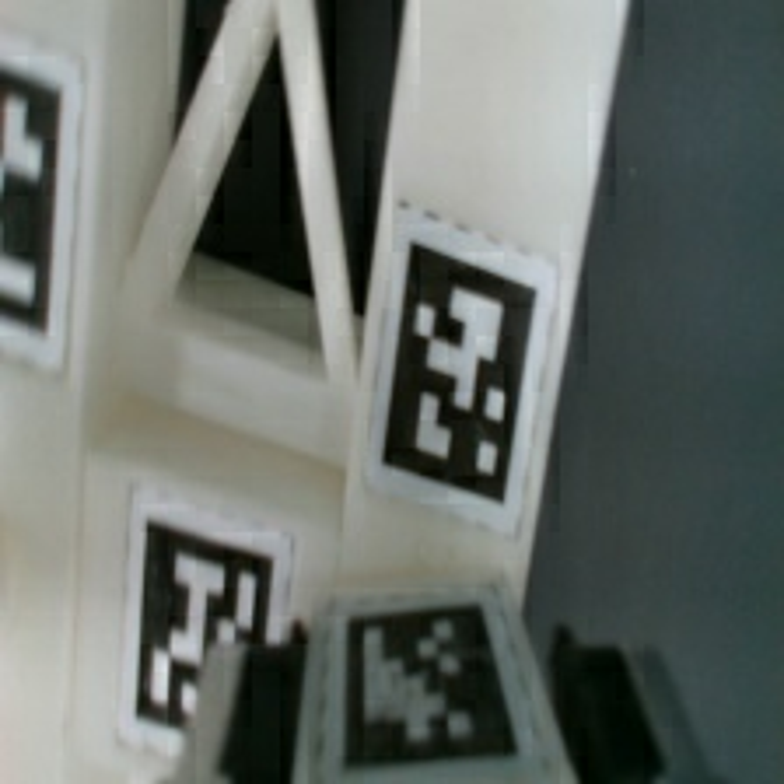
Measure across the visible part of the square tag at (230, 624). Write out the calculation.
True size ~ 2.6 cm
Edge pixels: (129, 619), (286, 628)
Apparent size = sqrt((286 - 129)**2 + (628 - 619)**2) = 157 px
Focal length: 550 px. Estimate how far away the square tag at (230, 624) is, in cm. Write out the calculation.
Distance = focal length * true size / apparent size = 550 * 2.6 / 157 = 9.1 cm
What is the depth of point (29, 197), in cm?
8.1
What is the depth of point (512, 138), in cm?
8.3
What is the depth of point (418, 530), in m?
0.09
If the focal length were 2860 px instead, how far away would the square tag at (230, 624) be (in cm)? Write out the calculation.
Distance = focal length * true size / apparent size = 2860 * 2.6 / 157 = 47.4 cm
